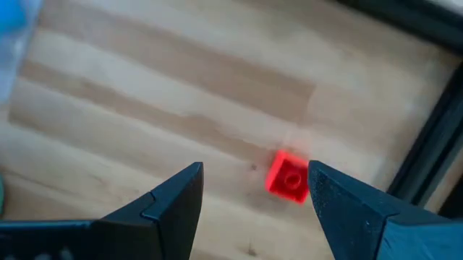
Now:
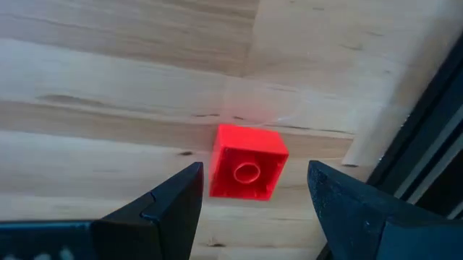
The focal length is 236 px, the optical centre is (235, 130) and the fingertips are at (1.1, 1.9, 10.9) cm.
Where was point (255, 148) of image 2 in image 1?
[299, 164]
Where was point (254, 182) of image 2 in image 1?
[296, 189]
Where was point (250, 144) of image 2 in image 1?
[299, 161]
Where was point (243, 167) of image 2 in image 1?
[290, 177]
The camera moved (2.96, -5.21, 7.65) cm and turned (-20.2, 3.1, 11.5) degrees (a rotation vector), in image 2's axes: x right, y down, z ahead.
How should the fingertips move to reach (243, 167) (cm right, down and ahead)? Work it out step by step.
Same point in image 1: (290, 177)
Lens distortion: small
Without the rotation = (290, 177) rotated by (20.2, -3.1, -11.5) degrees = (276, 83)
Parallax in y = 83 − 167 = -84 px
Pixels from centre = 83 − 130 = -47 px
Depth = (focal length × move down − pixels from centre × move ahead) ÷ parallax = (236 × (-5.21) − (-47) × 7.65) ÷ (-84) = (-1229.56 − (-359.55)) ÷ (-84) = -870.01 ÷ (-84) = 10.4 cm
Right of the camera = (x − centre x) × depth ÷ focal length = (243 − 235) × 10.4 ÷ 236 = 0.4 cm
Down from the camera = (y − centre y) × depth ÷ focal length = (167 − 130) × 10.4 ÷ 236 = 1.6 cm
Offset = (right, down, depth) − fingertips = (0.4, 1.6, 10.4) − (1.1, 1.9, 10.9) = (-0.7, -0.3, -0.5) cm
Would closing now pinch that exact spot? yes
